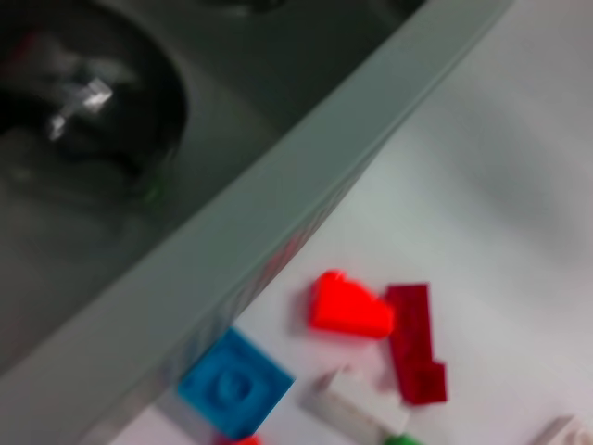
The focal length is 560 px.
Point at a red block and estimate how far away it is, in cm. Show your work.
Position in the image: (347, 307)
Edges: (309, 297), (394, 311)
Span in pixels = √((394 - 309)² + (311 - 297)²) = 86 px
Real span ≈ 3.4 cm
Depth = focal length · real span / span in pixels = 560 · 3.4 / 86 = 22.1 cm
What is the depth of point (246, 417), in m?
0.205
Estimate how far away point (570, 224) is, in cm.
27.2
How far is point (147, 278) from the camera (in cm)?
6.7
